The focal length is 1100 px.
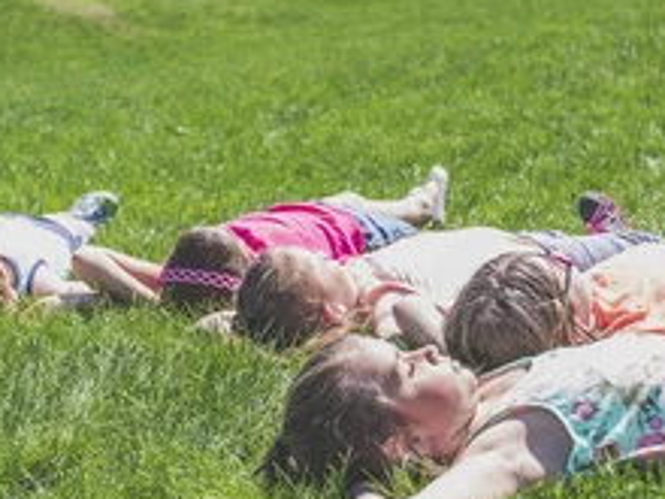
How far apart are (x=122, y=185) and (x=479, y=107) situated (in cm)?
348

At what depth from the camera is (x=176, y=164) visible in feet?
31.1

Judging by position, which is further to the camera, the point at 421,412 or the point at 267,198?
the point at 267,198

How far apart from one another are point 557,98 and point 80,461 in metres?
7.41

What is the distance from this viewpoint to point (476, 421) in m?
3.42

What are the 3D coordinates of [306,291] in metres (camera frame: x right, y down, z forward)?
(-0.11, 0.18, 4.64)

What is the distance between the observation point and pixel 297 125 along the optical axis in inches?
422

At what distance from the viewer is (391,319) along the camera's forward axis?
14.8ft

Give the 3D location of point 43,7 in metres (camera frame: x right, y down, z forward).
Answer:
(-6.93, -5.79, 26.29)

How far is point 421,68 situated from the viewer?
13352 mm

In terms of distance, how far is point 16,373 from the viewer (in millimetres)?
4343

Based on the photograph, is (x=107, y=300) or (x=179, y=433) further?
(x=107, y=300)

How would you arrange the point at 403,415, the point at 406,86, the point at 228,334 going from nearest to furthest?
the point at 403,415, the point at 228,334, the point at 406,86

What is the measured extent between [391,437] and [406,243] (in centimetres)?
223

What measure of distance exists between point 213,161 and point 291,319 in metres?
5.03

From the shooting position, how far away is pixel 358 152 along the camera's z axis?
9061mm

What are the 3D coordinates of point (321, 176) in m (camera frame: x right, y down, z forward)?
(-0.09, -0.56, 8.46)

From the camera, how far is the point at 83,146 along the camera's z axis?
34.7 feet

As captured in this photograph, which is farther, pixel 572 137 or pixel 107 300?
pixel 572 137

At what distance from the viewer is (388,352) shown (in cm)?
343

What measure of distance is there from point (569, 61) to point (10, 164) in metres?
5.94

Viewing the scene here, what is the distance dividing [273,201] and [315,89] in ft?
17.0

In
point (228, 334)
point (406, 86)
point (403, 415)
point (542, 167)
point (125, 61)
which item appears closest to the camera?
point (403, 415)
